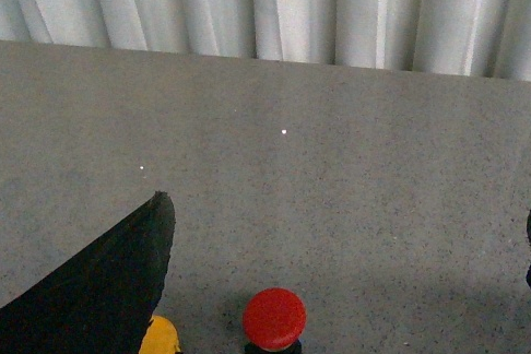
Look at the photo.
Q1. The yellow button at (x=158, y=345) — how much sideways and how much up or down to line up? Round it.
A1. left by 9 centimetres, down by 16 centimetres

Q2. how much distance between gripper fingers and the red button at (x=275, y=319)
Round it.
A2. 19 centimetres

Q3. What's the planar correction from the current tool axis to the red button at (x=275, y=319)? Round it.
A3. left by 3 centimetres, down by 16 centimetres

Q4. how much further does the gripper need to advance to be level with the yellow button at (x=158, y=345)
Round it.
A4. 7 centimetres

